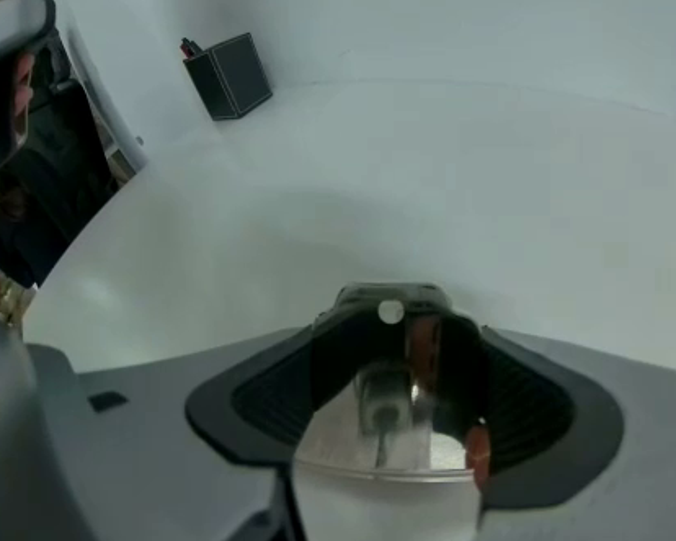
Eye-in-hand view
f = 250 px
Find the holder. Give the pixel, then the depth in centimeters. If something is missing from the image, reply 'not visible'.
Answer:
(231, 76), 31 centimetres
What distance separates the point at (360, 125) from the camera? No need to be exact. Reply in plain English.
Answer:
About 26 centimetres.
